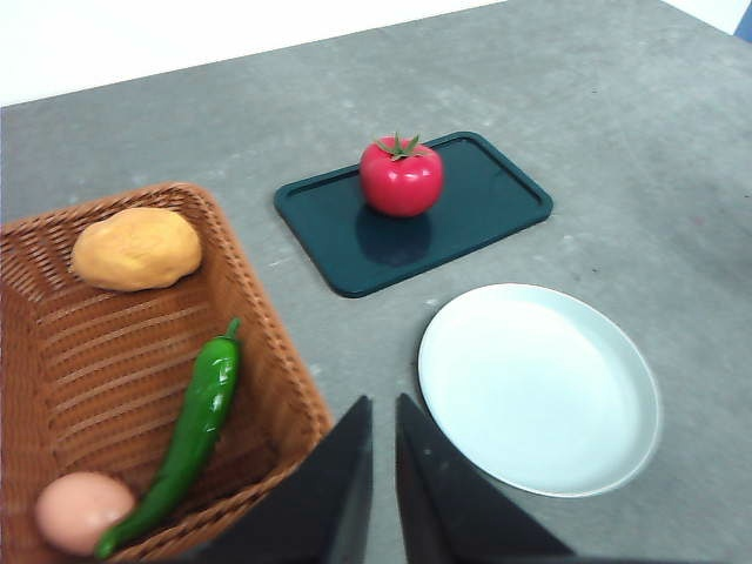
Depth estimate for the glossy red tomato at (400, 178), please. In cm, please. 50.3 cm
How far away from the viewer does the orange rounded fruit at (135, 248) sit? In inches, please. 16.0 in
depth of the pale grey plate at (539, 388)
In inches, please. 17.0 in
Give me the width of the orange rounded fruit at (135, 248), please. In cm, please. 6.6 cm
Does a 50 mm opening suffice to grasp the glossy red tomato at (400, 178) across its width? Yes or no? no
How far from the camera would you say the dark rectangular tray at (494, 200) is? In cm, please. 57.8 cm
